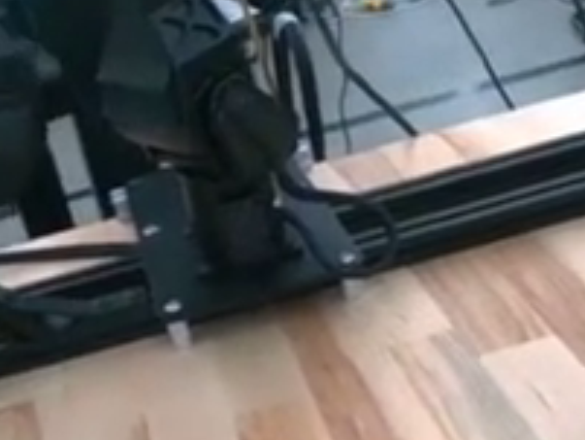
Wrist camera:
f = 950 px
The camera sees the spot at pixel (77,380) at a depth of 21.2 inches.
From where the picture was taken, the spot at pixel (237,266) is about 22.6 inches away.
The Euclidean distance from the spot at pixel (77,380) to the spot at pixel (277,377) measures 4.8 inches.
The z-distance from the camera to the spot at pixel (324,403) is 19.0 inches.
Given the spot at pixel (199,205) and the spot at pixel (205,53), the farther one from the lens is the spot at pixel (199,205).
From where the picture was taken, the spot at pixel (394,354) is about 20.2 inches away.
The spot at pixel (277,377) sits 20.1 inches from the camera.
